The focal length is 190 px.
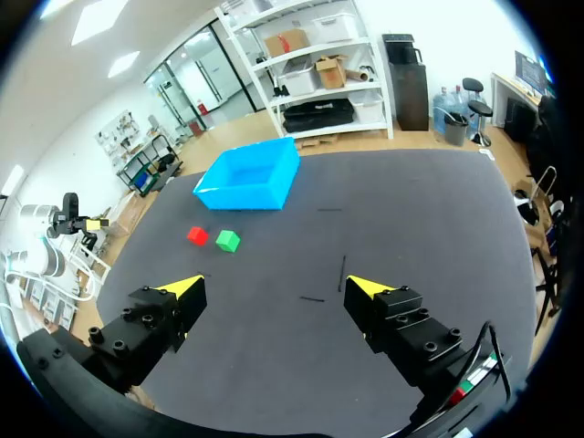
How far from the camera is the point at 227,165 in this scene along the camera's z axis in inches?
21.06

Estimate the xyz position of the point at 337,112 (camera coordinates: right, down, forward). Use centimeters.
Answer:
(52.4, -95.0, 160.5)

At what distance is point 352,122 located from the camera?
162.9 cm

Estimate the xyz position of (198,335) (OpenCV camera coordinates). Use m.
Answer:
(-0.146, 0.215, 0.266)

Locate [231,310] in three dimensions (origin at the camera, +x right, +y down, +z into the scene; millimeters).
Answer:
(-83, 161, 283)

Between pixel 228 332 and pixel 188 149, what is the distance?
13.714 ft

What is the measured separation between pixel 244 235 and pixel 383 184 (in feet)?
0.964

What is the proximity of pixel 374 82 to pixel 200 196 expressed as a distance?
1.598m

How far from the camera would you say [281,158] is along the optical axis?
38.2 cm

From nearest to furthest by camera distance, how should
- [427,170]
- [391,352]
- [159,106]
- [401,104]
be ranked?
1. [391,352]
2. [427,170]
3. [401,104]
4. [159,106]

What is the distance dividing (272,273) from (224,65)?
4.083 m

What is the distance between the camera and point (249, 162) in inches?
20.51

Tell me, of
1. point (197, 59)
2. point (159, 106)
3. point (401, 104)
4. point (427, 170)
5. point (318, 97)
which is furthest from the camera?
point (159, 106)

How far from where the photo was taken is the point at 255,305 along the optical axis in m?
0.276

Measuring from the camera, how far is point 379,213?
11.71 inches

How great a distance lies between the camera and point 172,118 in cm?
388.8

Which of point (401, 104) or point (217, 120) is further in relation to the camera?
point (217, 120)

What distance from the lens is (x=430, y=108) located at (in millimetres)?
1306

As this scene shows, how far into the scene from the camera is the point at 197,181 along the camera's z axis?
64.6 cm

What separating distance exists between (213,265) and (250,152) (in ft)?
0.990

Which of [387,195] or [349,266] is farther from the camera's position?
[387,195]

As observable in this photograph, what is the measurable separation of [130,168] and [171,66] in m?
2.554

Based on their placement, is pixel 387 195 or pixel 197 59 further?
pixel 197 59
